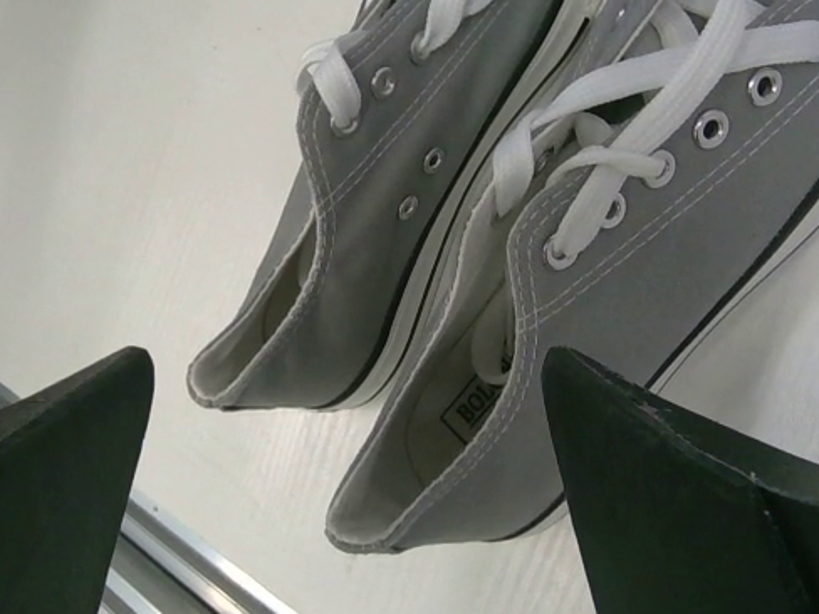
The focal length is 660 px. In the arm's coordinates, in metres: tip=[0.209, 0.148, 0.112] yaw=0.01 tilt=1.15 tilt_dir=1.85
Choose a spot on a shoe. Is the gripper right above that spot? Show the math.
Shoe: at (722, 113)
Where the gripper would land: (424, 369)
Offset right in the picture ≈ 0.080 m
Offset up in the picture ≈ 0.060 m
Picture right, in the arm's axes = (cos(yaw), sin(yaw)) = (cos(0.01), sin(0.01)) = (1.000, 0.010)
Picture up, in the arm's axes = (-sin(yaw), cos(yaw)) = (-0.010, 1.000)
Move = offset right × picture right + offset up × picture up = 0.080 × (1.000, 0.010) + 0.060 × (-0.010, 1.000) = (0.079, 0.061) m
Goal = tip + move = (0.209, 0.148) + (0.079, 0.061) = (0.288, 0.209) m
Length of the move = √(0.079² + 0.061²) = 0.100 m
Lined up (within 0.02 m)? 0.100 ≥ 0.02, so no
